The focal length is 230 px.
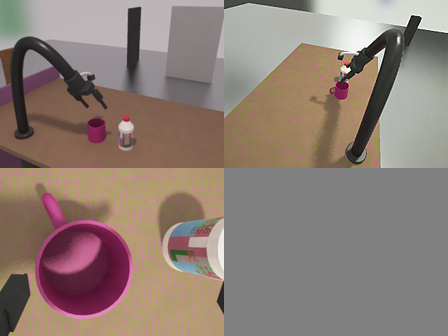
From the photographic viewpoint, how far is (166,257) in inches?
12.09

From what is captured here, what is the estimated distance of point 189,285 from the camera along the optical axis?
0.32 m

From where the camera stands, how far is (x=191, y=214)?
32.1 cm

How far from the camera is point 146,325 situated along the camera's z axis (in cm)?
31.0

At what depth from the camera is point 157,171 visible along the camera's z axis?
1.000 feet

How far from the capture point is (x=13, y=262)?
0.865ft

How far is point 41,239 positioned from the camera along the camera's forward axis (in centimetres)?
27.0

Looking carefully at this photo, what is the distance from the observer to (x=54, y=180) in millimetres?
271

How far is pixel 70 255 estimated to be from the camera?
0.28 metres
